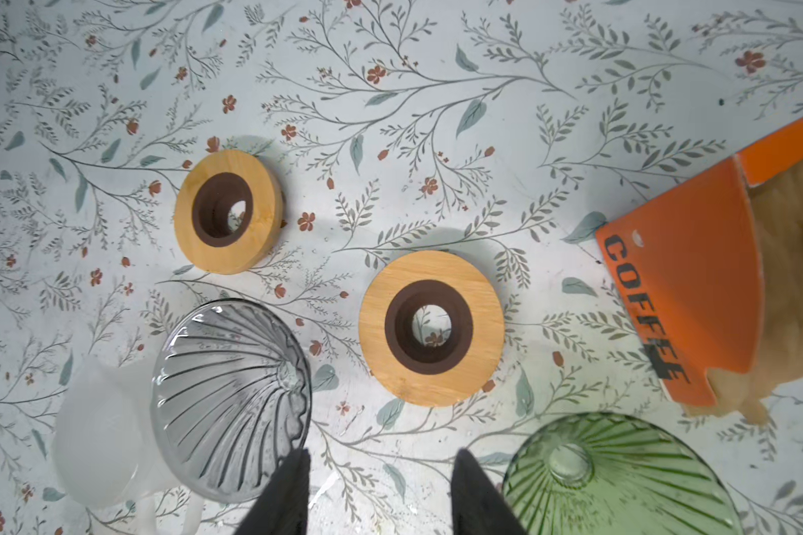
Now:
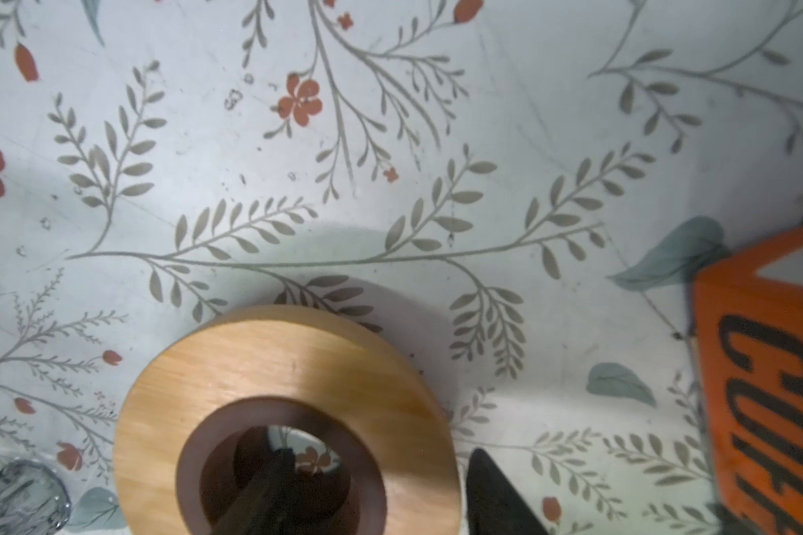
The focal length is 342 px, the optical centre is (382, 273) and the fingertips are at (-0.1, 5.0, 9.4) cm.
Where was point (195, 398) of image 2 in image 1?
[395, 283]
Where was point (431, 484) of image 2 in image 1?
[491, 312]
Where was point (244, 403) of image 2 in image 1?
[415, 283]
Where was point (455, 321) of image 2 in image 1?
[497, 264]
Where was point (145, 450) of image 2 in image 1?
[373, 309]
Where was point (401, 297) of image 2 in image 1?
[472, 256]
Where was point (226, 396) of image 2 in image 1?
[408, 281]
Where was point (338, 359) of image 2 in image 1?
[451, 263]
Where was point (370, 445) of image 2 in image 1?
[464, 296]
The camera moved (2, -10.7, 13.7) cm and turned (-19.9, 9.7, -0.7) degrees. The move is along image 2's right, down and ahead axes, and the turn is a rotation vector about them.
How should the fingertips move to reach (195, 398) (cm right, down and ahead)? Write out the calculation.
In image 1: (395, 283)
Lens distortion: small
Corrected for the turn = (395, 283) rotated by (19.9, -9.7, 0.7) degrees = (336, 159)
Shift in y = 159 - 398 = -239 px
Pixels from centre = 159 - 273 = -114 px
Depth = (focal length * move down - pixels from centre * move ahead) / shift = (342 * (-10.7) - (-114) * 13.7) / (-239) = (-3659.4 - (-1561.8)) / (-239) = -2097.6 / (-239) = 8.8 cm
Right of the camera ~ -4.8 cm
Down from the camera ~ 3.0 cm
Offset = (right, down, depth) - fingertips = (-4.8, 3.0, 8.8) - (-0.1, 5.0, 9.4) = (-4.7, -2.0, -0.6) cm
Between the fingers? no
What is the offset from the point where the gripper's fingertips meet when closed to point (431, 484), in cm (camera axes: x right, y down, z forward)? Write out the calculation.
In image 1: (491, 312)
Lens distortion: small
Corrected for the turn = (491, 312) rotated by (19.9, -9.7, 0.7) degrees = (431, 193)
Shift in y = 193 - 484 = -291 px
Pixels from centre = 193 - 273 = -80 px
Depth = (focal length * move down - pixels from centre * move ahead) / shift = (342 * (-10.7) - (-80) * 13.7) / (-291) = (-3659.4 - (-1096)) / (-291) = -2563.4 / (-291) = 8.8 cm
Right of the camera ~ 1.3 cm
Down from the camera ~ 5.1 cm
Offset = (right, down, depth) - fingertips = (1.3, 5.1, 8.8) - (-0.1, 5.0, 9.4) = (1.4, 0.1, -0.6) cm
Between the fingers? yes
